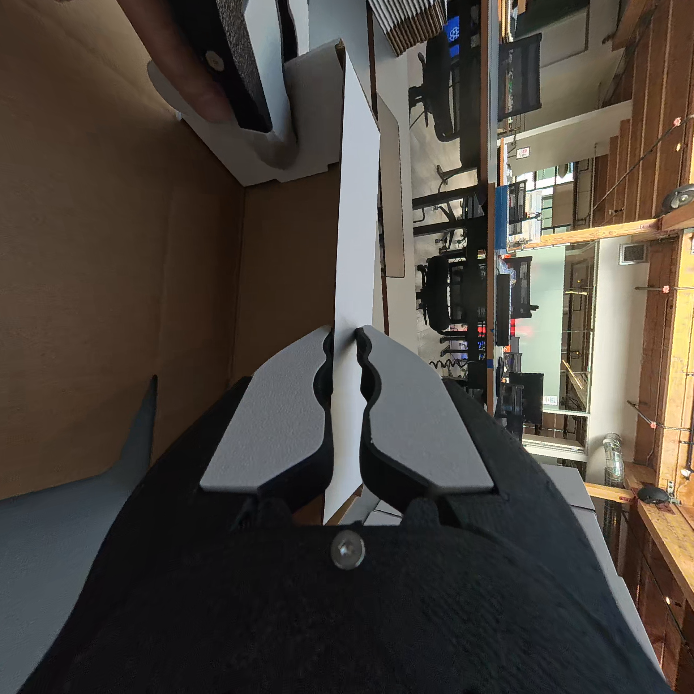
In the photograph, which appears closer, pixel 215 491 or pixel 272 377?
pixel 215 491

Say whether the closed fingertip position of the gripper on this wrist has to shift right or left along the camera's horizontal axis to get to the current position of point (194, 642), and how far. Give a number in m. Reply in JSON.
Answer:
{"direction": "left", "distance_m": 0.021}

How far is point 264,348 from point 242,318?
0.030 metres

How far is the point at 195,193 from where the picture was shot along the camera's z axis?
7.02 inches

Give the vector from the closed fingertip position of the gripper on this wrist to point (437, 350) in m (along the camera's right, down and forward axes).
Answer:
(1.215, 0.054, 3.780)

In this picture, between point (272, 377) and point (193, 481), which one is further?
point (272, 377)

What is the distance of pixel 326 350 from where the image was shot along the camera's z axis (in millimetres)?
112

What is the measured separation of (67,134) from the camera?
5.00 inches

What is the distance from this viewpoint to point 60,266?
12.6 cm

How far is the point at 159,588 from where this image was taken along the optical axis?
45mm

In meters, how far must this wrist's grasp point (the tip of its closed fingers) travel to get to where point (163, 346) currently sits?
0.105

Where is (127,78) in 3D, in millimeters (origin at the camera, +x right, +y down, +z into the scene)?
(-110, -135, 147)

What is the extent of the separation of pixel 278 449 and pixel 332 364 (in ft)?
0.176

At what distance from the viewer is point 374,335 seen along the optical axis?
0.117 metres

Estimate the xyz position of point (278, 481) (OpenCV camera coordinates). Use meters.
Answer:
(-0.015, 0.030, 0.065)

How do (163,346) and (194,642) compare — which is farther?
(163,346)

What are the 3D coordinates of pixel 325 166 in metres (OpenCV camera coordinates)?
(-0.013, -0.105, 0.169)

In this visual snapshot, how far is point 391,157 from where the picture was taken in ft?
1.517

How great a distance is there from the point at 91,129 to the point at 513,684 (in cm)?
22.2

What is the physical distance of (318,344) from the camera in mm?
111

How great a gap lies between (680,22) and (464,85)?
667.3cm

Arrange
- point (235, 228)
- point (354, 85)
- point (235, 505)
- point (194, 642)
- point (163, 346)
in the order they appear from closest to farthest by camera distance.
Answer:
point (194, 642)
point (235, 505)
point (354, 85)
point (163, 346)
point (235, 228)

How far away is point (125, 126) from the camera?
0.146 meters

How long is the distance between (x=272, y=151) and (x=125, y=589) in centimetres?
17.3

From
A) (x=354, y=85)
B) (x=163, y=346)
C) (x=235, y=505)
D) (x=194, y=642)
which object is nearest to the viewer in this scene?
(x=194, y=642)

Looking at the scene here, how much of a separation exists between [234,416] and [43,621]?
143 mm

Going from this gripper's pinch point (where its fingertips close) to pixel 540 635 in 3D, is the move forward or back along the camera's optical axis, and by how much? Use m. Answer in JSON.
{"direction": "back", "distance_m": 0.104}
